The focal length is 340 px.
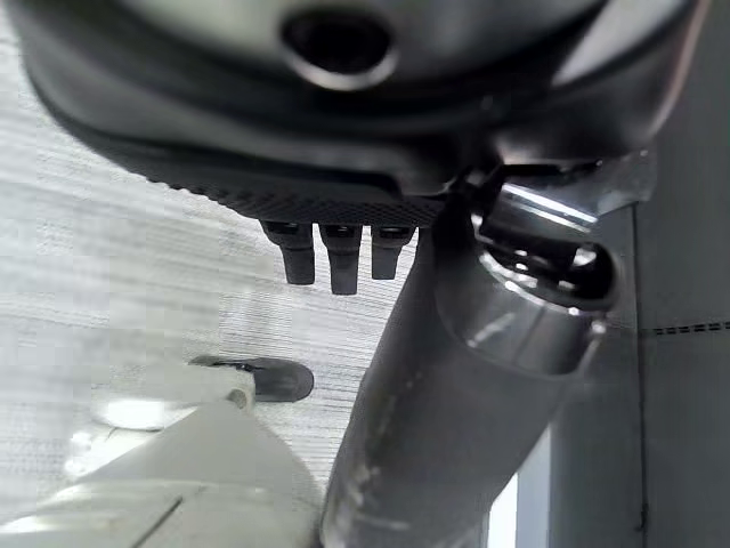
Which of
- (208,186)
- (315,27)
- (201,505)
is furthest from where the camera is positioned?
(201,505)

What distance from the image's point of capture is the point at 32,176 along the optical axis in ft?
1.694

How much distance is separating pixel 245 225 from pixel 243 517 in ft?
1.757

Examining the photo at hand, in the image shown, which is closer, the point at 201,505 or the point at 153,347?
the point at 201,505

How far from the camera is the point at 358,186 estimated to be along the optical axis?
0.067 meters

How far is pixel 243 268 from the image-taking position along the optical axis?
59.9 cm

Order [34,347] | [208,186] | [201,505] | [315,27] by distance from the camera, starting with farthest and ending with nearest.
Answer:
[34,347] → [201,505] → [208,186] → [315,27]

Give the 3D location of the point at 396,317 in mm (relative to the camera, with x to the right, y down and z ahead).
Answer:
(4, 7, 78)

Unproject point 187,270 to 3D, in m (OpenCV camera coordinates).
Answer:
(-0.316, -0.027, 0.571)

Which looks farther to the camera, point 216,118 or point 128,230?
point 128,230

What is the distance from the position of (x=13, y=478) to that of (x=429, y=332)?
2.258 ft

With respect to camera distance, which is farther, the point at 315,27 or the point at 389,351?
the point at 389,351

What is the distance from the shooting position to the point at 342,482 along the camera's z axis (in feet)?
0.309

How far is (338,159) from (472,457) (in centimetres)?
6.4

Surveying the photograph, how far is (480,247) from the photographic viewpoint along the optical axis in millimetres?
60

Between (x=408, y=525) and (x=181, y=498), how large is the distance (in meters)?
0.123

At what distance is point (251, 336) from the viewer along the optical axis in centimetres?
58.8

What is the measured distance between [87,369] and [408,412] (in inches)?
24.38

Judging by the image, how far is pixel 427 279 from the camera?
6.8cm

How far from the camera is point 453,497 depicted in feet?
0.253

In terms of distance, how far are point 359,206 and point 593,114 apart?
0.045 meters

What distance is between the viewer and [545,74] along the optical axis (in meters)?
0.043

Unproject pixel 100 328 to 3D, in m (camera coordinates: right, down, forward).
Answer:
(-0.418, 0.062, 0.519)
